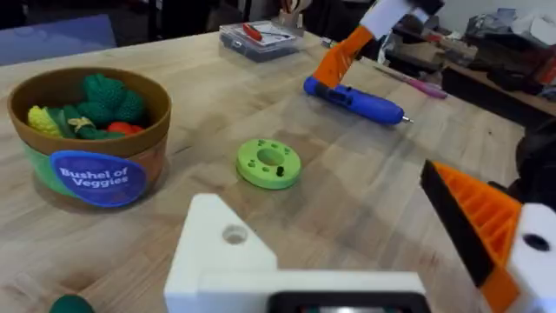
Depth of the bare white holder at column 225, row 252 from the viewer?
A. 62mm
B. 100mm
B
What depth would a depth sensor at the camera report for the point at column 271, row 119?
A. 854mm
B. 547mm
B
The point at column 53, row 276 and the bare white holder at column 225, row 252: distance?
A. 409mm
B. 146mm
C. 244mm
D. 87mm
C
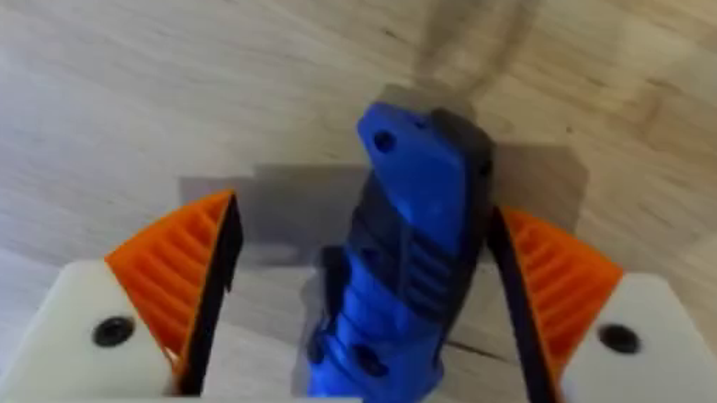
Depth of the point at column 30, row 282 from the viewer?
A. 238mm
B. 115mm
A
What depth would a depth sensor at the camera report for the blue screwdriver at column 403, row 268?
A. 86mm
B. 176mm
C. 42mm
B
The point at column 252, row 0 and the blue screwdriver at column 403, row 268: distance?
A. 69mm
B. 106mm
C. 161mm
B
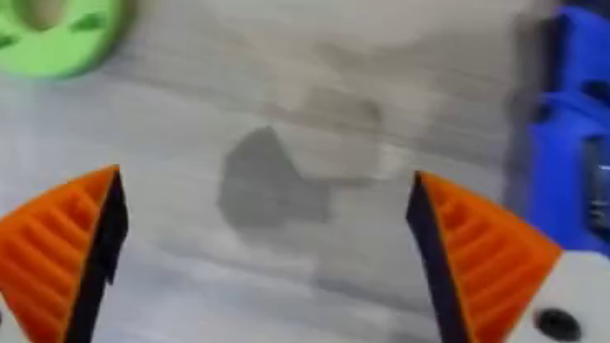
Depth of the screwdriver at column 597, row 77 from the viewer?
A. 421mm
B. 138mm
C. 290mm
D. 200mm
C
What depth would a depth sensor at the camera report for the point at column 213, row 182?
A. 696mm
B. 346mm
B
The point at column 140, row 35 and the screwdriver at column 597, row 77: distance?
A. 420mm
B. 240mm
C. 735mm
B
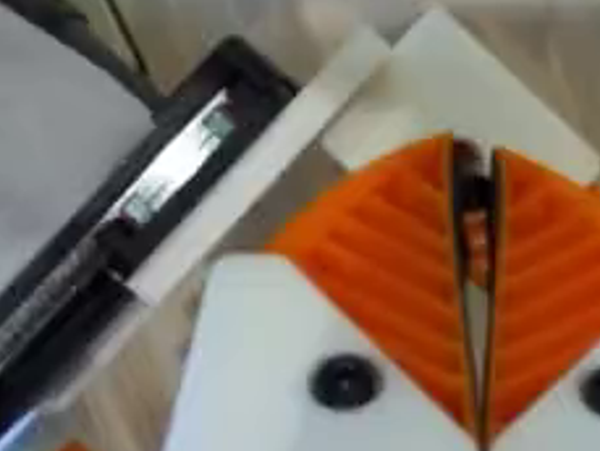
Depth of the point at column 349, row 124 from the viewer?
A. 205mm
B. 439mm
A
What depth would a depth sensor at the camera report for the point at column 171, row 268?
A. 1200mm
B. 364mm
C. 200mm
D. 661mm
C
The point at column 349, row 124 and the point at column 205, row 135: distance?
A. 15mm
B. 31mm
B
